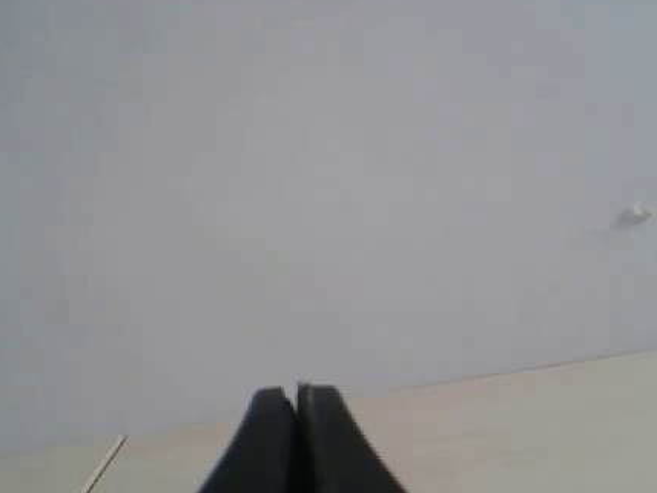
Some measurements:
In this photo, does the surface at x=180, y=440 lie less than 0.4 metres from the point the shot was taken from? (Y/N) N
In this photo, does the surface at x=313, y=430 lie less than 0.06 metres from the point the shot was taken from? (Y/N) N
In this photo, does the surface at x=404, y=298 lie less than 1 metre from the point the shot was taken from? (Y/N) Y
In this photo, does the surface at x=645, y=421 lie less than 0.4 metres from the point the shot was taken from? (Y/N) N
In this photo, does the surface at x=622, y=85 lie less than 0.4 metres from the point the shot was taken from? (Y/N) N
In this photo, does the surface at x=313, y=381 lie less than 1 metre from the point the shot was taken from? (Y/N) Y
